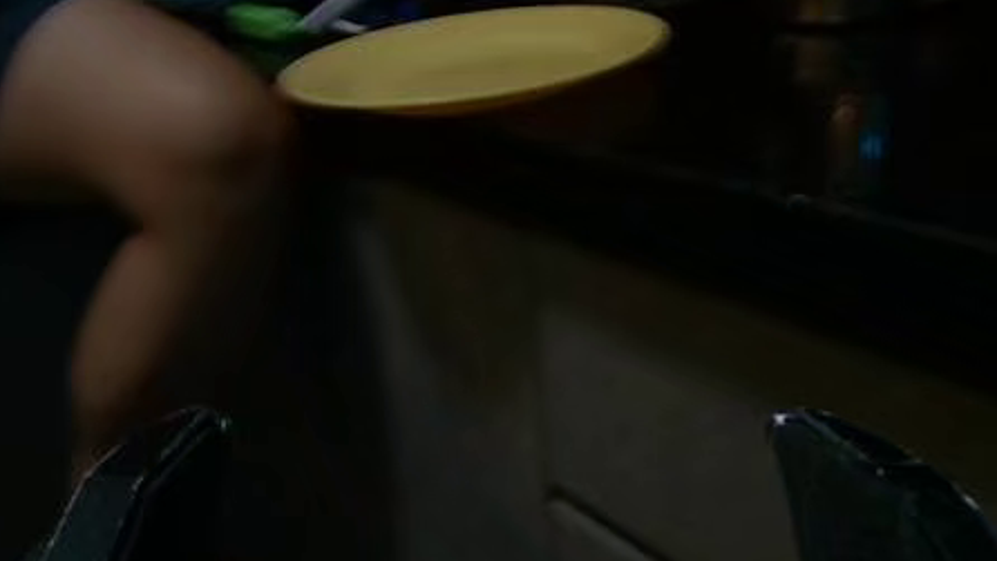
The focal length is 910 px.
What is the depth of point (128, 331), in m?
0.610
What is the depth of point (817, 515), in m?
0.099
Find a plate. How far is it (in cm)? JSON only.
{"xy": [466, 63], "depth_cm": 56.5}
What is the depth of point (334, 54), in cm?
56.3
